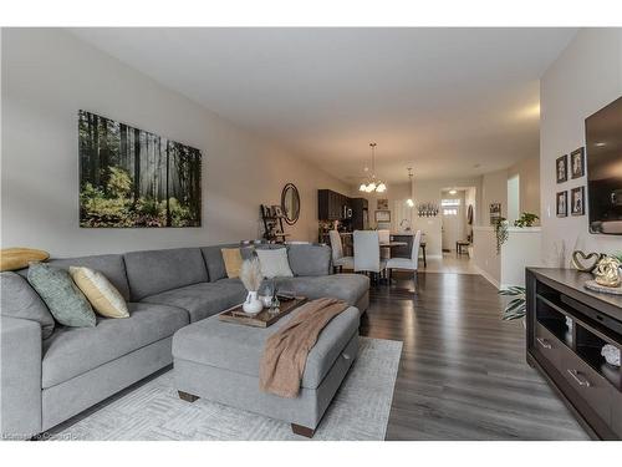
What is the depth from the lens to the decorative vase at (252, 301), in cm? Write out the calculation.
Edge pixels: (252, 291), (252, 315)
True size parallel to the image plane ≈ 17.0 cm
Apparent size = 315 - 291 = 24 px
Focal length ≈ 290 px
Depth = focal length × true size / apparent size = 290 × 17.0 / 24 = 205.4 cm
